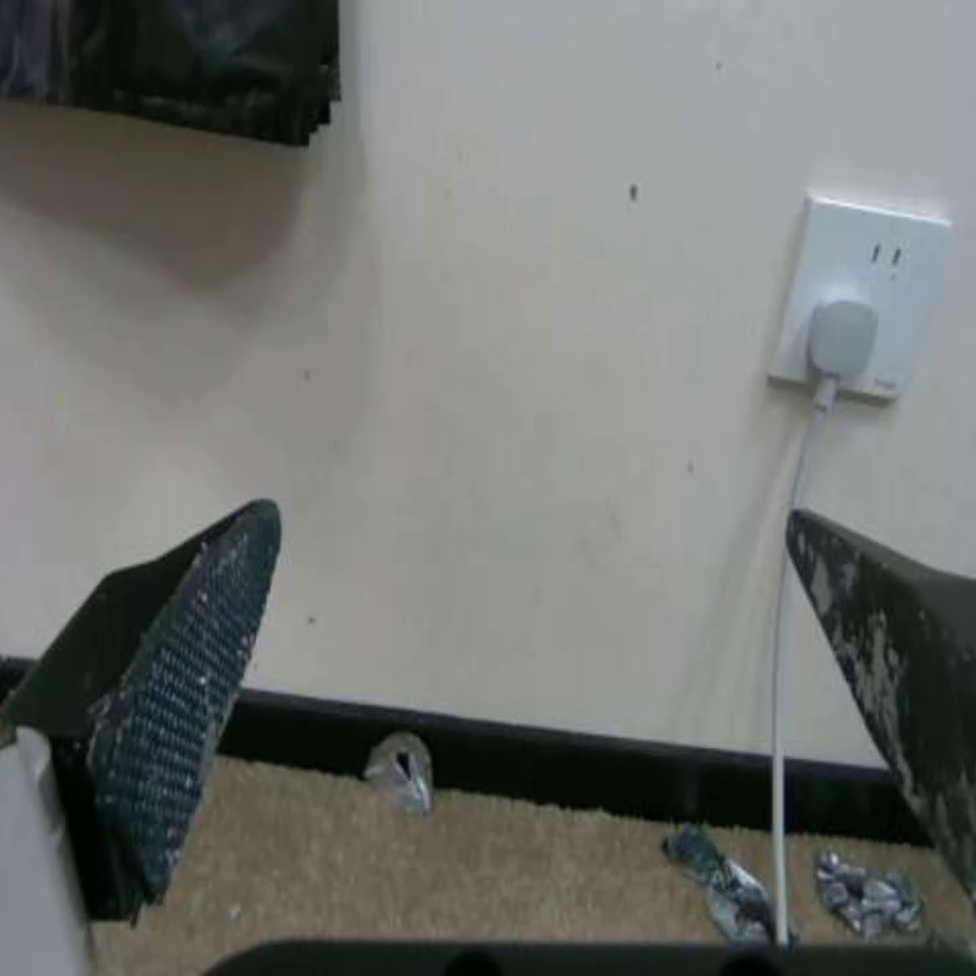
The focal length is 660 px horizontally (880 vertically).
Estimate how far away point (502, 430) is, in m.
0.542
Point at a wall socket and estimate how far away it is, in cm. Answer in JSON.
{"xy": [906, 301], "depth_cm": 49.6}
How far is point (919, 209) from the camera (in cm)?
47.0
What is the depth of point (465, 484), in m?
0.561
